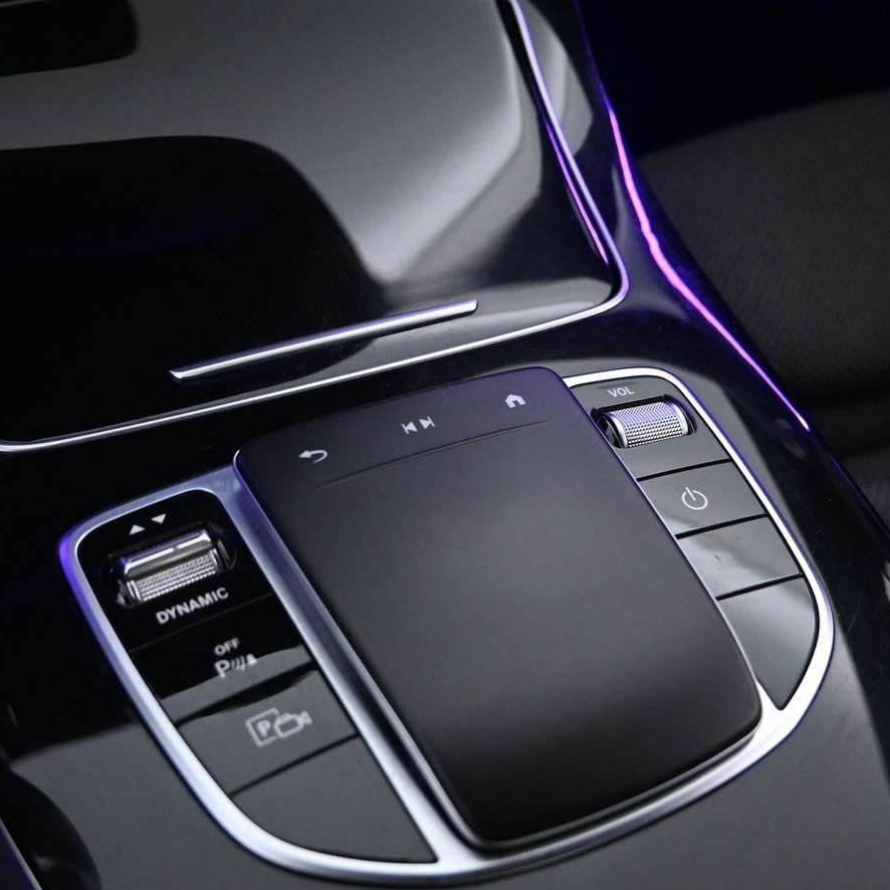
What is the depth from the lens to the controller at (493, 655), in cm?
24.2
